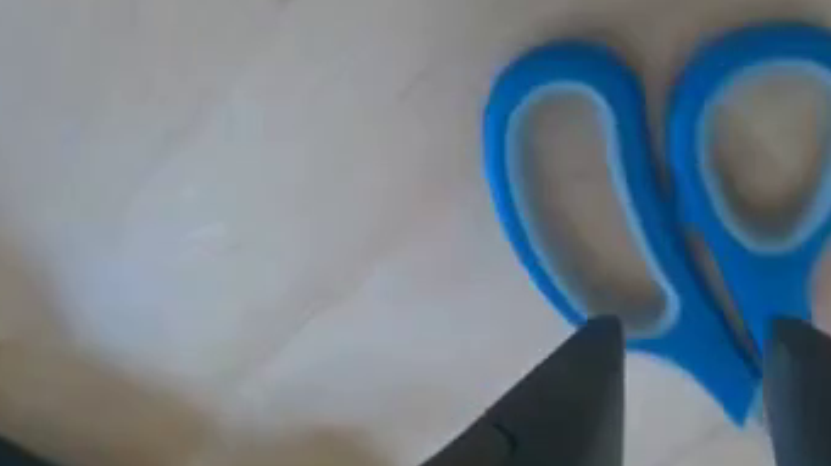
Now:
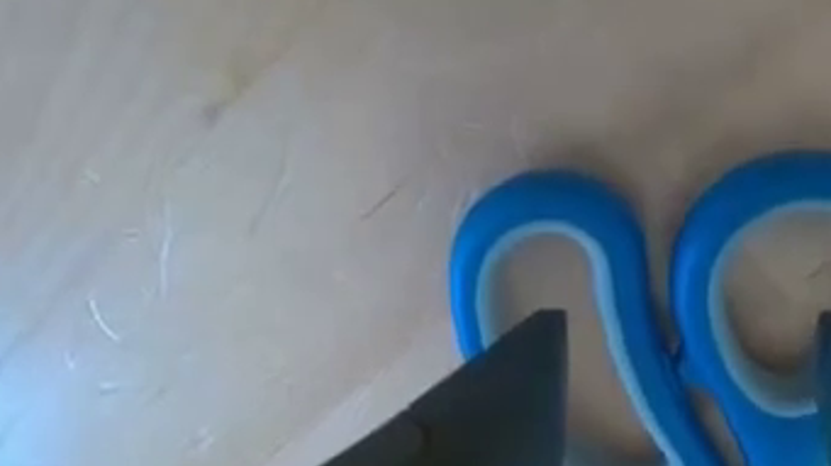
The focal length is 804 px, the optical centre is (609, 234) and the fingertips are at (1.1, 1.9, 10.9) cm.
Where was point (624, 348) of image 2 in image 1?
[629, 194]
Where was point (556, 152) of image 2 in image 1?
[568, 23]
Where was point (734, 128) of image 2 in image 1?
out of view
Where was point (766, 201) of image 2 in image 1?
[748, 64]
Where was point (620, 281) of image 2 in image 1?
[624, 132]
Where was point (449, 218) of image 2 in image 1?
[480, 88]
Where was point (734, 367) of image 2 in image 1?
[723, 212]
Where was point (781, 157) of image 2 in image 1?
[760, 27]
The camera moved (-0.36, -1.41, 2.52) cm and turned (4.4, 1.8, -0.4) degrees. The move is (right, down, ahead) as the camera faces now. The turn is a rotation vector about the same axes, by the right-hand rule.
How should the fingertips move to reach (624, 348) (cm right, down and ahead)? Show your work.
Same point in image 1: (629, 194)
Lens distortion: small
Without the rotation = (629, 194) rotated by (-4.4, -1.8, 0.4) degrees = (604, 256)
Shift in y = 256 - 348 = -92 px
Pixels from centre = 256 - 234 = 22 px
Depth = (focal length * move down - pixels from centre * move ahead) / shift = (804 * (-1.41) - 22 * 2.52) / (-92) = (-1133.64 - 55.44) / (-92) = -1189.08 / (-92) = 12.9 cm
Right of the camera = (x - centre x) * depth / focal length = (624 - 609) * 12.9 / 804 = 0.2 cm
Down from the camera = (y - centre y) * depth / focal length = (348 - 234) * 12.9 / 804 = 1.8 cm
From the fingertips = (right, down, depth) - fingertips = (0.2, 1.8, 12.9) - (1.1, 1.9, 10.9) = (-0.9, -0.1, 2.0) cm
Is that point where the fingertips would close? no
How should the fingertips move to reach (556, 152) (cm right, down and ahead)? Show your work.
Same point in image 1: (568, 23)
Lens distortion: small
Without the rotation = (568, 23) rotated by (-4.4, -1.8, 0.4) degrees = (545, 87)
Shift in y = 87 - 152 = -65 px
Pixels from centre = 87 - 234 = -147 px
Depth = (focal length * move down - pixels from centre * move ahead) / shift = (804 * (-1.41) - (-147) * 2.52) / (-65) = (-1133.64 - (-370.44)) / (-65) = -763.2 / (-65) = 11.7 cm
Right of the camera = (x - centre x) * depth / focal length = (556 - 609) * 11.7 / 804 = -0.8 cm
Down from the camera = (y - centre y) * depth / focal length = (152 - 234) * 11.7 / 804 = -1.2 cm
From the fingertips = (right, down, depth) - fingertips = (-0.8, -1.2, 11.7) - (1.1, 1.9, 10.9) = (-1.9, -3.1, 0.8) cm
Is that point where the fingertips would close? no
